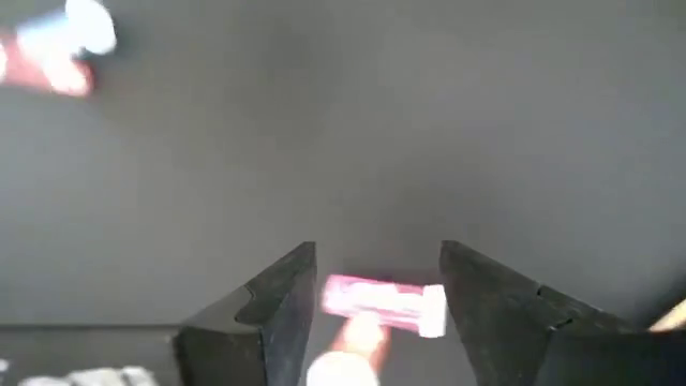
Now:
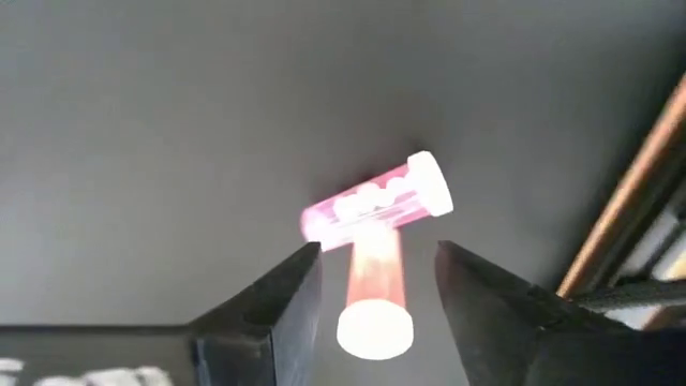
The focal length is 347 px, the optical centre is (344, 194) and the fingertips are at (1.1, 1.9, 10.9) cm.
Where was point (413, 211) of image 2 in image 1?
[407, 321]
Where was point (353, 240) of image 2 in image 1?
[352, 316]
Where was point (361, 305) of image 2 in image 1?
[345, 352]
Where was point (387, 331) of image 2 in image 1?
[351, 384]
